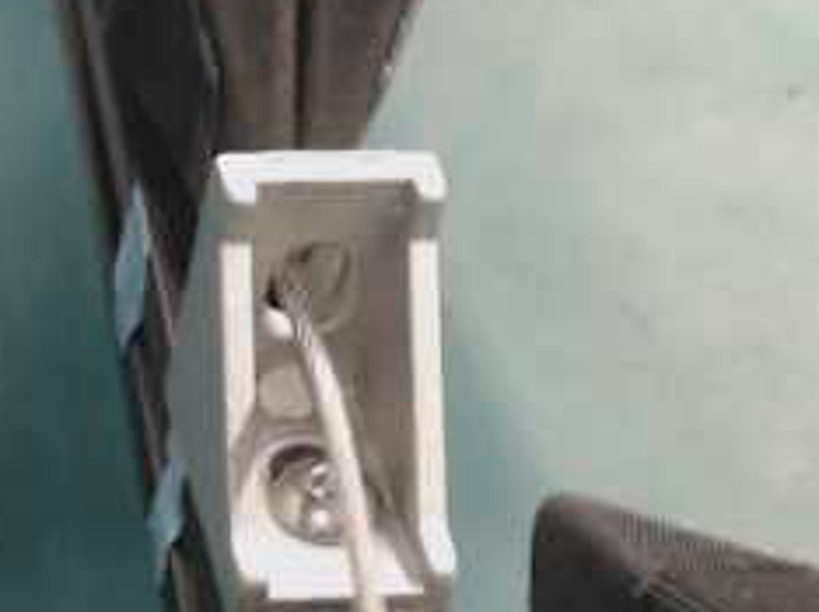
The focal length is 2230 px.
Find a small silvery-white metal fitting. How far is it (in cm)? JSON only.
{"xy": [341, 222], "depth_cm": 18.4}
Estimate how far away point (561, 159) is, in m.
0.29
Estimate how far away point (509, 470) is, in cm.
25.0
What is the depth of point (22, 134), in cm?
28.2
